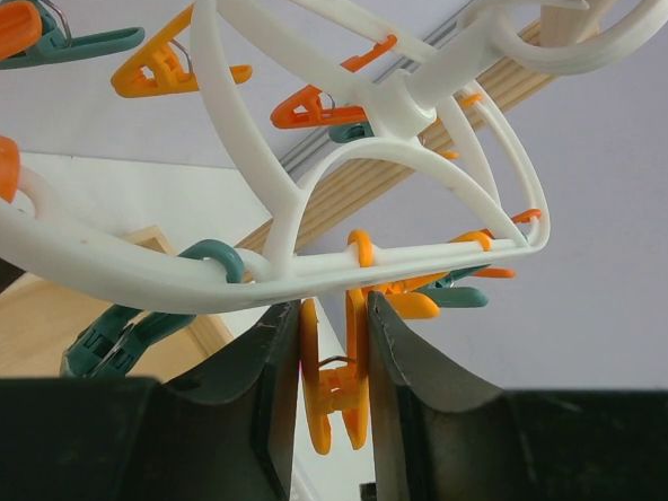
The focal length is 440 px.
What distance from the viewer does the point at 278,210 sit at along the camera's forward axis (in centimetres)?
11.1

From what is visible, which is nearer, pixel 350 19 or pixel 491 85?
pixel 350 19

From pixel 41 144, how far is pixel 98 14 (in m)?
0.222

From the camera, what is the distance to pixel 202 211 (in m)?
0.777

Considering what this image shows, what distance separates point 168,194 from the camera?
736 millimetres

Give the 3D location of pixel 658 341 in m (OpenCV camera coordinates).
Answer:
(0.502, 0.141, 0.681)

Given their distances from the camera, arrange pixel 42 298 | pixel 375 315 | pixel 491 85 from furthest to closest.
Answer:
pixel 42 298
pixel 491 85
pixel 375 315

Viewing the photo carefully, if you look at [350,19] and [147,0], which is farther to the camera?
[147,0]

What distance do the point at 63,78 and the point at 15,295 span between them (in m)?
0.251

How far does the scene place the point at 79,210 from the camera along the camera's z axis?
1.949 feet

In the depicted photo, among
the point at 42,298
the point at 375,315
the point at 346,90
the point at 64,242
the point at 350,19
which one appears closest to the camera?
the point at 64,242

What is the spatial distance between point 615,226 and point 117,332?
0.773 m

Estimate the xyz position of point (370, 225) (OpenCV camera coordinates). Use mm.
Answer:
(76, -52, 913)

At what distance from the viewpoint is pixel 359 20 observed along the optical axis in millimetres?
201

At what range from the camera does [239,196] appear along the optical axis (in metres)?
0.881

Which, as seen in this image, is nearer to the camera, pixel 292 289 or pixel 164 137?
pixel 292 289

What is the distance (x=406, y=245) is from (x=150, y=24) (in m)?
0.578

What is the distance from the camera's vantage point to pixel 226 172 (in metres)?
0.883

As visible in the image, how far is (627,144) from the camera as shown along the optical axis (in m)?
0.677

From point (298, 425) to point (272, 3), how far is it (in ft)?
2.031

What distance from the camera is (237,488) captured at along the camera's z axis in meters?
0.065

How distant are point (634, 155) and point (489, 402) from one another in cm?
79.5

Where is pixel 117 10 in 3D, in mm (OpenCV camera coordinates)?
(-228, -253, 454)
